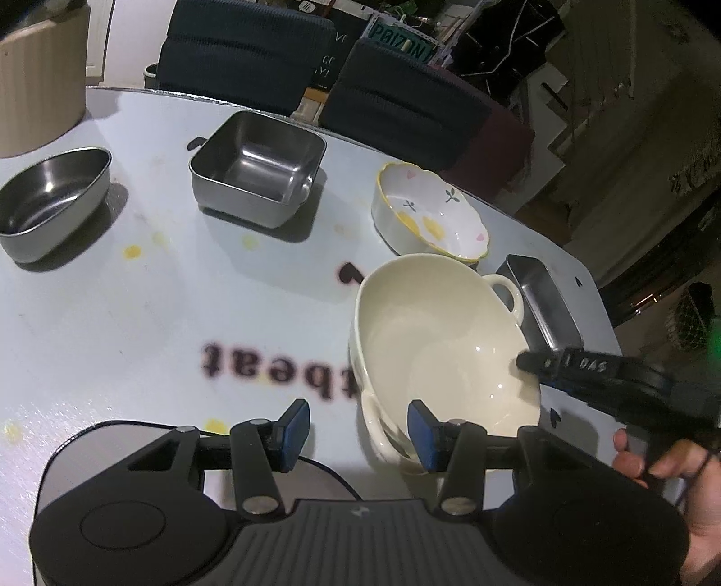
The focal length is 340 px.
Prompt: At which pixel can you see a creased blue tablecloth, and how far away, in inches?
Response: no creased blue tablecloth in this image

Prompt: Give the pixel coordinates of the table.
Response: 135,315

